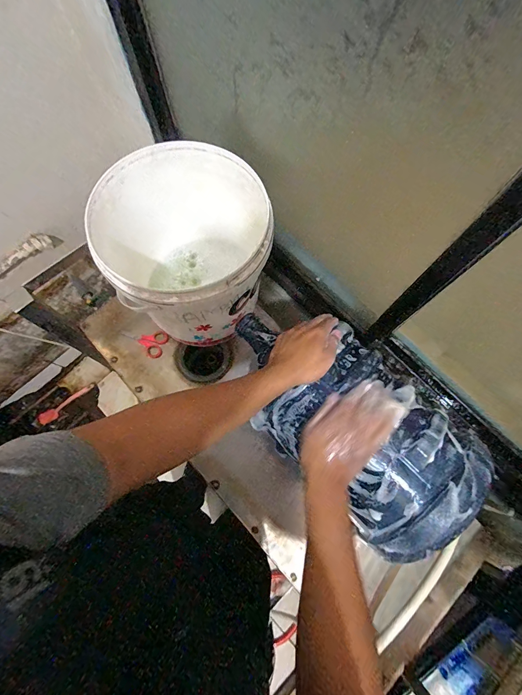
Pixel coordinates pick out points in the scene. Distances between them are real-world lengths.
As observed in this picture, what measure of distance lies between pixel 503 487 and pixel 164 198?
948mm

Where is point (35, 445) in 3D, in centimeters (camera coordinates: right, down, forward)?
(-20.7, 9.0, 29.8)

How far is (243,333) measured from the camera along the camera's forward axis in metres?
0.645

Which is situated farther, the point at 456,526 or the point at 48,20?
the point at 48,20

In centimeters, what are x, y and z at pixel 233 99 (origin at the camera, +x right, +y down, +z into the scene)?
(-4.5, -39.7, 52.0)

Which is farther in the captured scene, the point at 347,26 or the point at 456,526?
the point at 456,526

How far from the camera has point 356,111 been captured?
370 millimetres

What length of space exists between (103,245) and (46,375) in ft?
3.239

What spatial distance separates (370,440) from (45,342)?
1.274 m

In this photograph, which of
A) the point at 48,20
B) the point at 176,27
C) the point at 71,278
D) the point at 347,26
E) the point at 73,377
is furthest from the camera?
the point at 73,377

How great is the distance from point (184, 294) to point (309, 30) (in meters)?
0.341

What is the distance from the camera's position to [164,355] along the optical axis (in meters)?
0.778

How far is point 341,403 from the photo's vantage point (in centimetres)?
46.9

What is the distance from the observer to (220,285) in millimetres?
509

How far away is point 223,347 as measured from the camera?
78.4 cm

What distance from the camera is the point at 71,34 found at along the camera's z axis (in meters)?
0.835

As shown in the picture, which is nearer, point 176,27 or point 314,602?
point 314,602

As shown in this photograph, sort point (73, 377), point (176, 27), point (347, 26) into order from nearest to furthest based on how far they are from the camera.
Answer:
1. point (347, 26)
2. point (176, 27)
3. point (73, 377)

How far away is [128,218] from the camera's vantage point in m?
0.644

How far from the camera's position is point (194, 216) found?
72.4 centimetres

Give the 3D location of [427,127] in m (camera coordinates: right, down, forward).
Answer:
(0.166, -0.219, 0.324)

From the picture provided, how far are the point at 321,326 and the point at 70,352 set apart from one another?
4.182 ft

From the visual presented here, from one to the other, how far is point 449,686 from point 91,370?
1592mm
